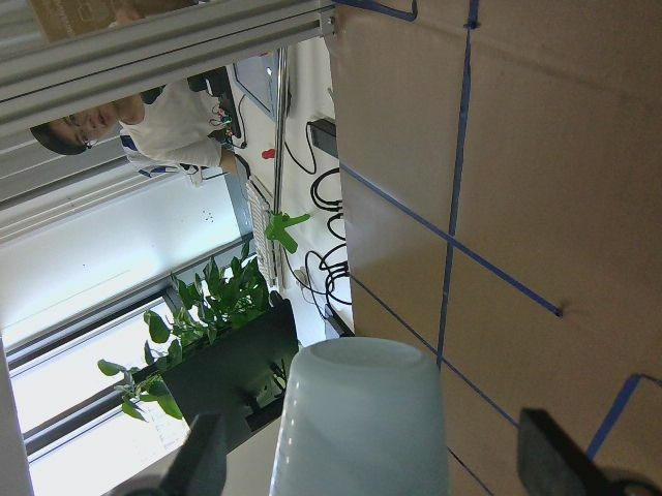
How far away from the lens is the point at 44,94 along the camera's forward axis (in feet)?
1.453

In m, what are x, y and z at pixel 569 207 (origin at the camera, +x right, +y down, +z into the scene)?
(0.209, -0.034, 0.429)

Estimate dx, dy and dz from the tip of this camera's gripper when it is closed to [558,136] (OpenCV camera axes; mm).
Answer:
(177, -152, 247)

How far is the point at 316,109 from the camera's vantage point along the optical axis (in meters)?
0.877

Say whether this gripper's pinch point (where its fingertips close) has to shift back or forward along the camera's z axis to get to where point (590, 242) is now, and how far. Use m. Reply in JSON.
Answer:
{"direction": "forward", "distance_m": 0.267}

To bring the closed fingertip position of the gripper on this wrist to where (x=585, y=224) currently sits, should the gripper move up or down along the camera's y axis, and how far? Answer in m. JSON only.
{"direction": "up", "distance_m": 0.078}

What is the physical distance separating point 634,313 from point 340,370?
36.9cm

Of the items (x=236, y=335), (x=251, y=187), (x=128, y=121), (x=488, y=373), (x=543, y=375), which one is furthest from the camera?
(x=128, y=121)

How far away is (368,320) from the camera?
36.90 inches

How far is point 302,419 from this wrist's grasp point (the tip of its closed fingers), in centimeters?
2.3

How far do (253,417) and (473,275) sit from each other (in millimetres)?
809

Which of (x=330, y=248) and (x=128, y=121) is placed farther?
(x=128, y=121)

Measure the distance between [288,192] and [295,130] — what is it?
0.229m

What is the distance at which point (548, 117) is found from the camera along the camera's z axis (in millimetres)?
406

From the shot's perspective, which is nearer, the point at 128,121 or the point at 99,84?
the point at 99,84

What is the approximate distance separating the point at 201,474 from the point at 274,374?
112.5cm

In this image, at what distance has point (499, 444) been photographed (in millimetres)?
727

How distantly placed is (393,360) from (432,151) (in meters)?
0.416

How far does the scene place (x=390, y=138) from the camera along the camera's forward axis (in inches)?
23.81

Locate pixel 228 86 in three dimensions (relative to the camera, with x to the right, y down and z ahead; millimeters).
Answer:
(-268, -394, 1184)

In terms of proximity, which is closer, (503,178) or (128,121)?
(503,178)

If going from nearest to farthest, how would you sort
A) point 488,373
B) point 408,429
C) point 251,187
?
point 408,429 → point 488,373 → point 251,187

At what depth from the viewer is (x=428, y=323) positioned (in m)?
0.740

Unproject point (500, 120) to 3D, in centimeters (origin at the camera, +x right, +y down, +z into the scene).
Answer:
(15.3, -11.7, 44.9)

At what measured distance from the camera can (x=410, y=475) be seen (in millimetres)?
154

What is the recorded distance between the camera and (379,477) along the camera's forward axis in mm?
152

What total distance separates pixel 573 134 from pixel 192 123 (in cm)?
135.3
